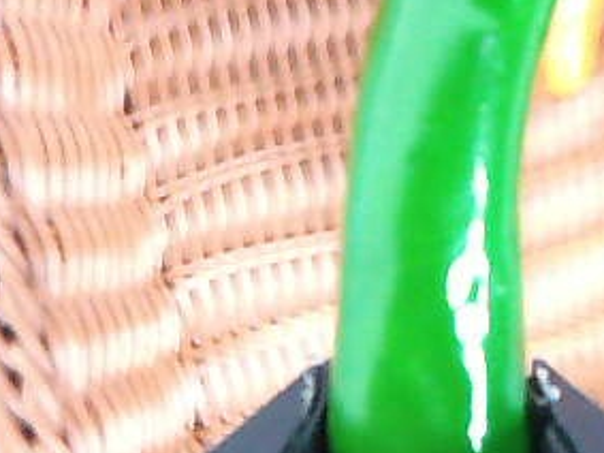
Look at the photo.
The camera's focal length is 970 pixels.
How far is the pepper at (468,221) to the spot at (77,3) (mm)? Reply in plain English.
The straight-line distance between the pepper at (468,221) and the spot at (77,3) is 184 mm.
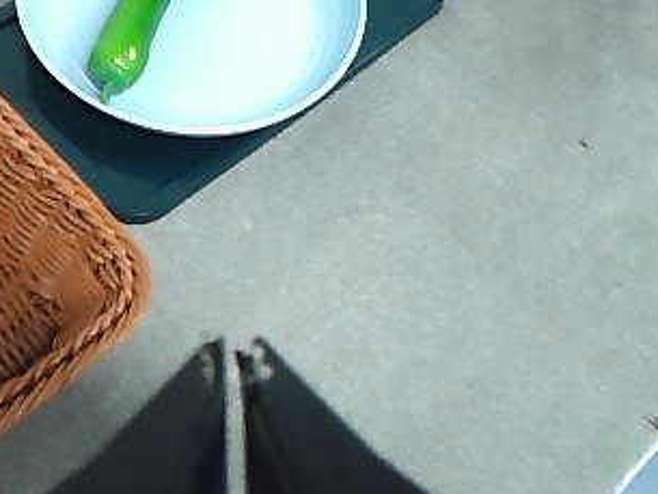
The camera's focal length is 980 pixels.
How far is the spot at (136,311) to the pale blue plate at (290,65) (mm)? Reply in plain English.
The straight-line distance between the spot at (136,311) and the pale blue plate at (290,65) is 209 mm.
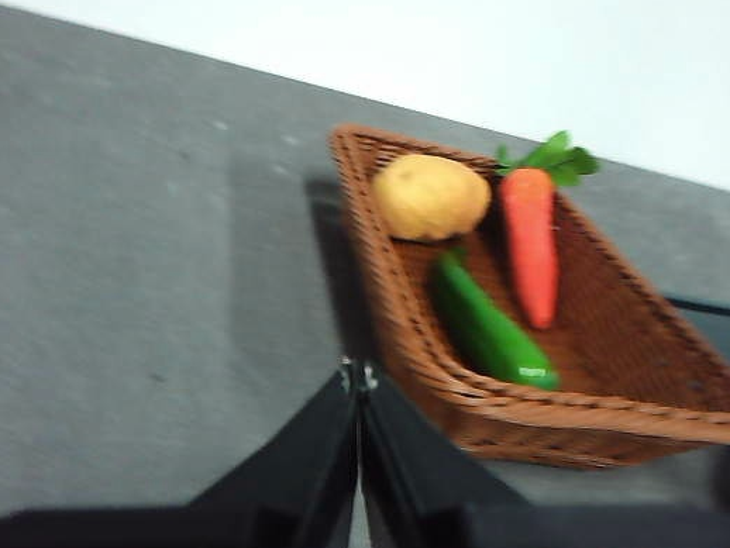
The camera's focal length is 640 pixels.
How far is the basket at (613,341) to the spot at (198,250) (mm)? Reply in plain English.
The straight-line distance between the basket at (613,341) and the spot at (198,250) is 259 mm.
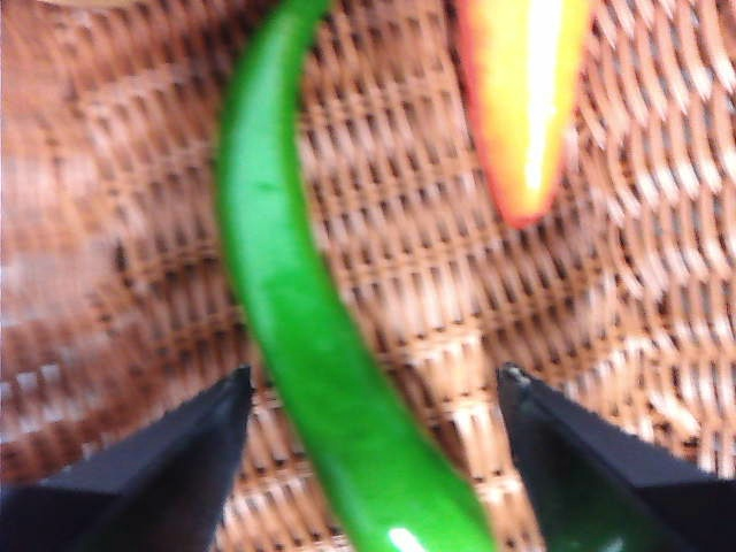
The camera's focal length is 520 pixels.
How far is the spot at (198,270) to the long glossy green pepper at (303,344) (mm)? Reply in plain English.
The straight-line distance between the spot at (198,270) and the long glossy green pepper at (303,344) is 45 mm.
